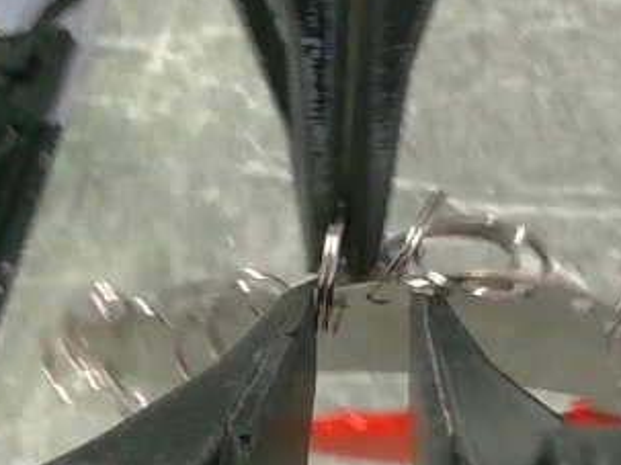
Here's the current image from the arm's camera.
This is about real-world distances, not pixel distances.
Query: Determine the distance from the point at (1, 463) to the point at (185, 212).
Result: Around 14.2 centimeters, point to point.
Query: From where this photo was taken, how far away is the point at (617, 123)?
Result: Approximately 40.1 centimeters.
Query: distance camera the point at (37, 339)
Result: 43.6 centimeters.
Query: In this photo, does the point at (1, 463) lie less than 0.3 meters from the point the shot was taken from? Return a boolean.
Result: False
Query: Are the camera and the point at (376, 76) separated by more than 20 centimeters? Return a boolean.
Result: False
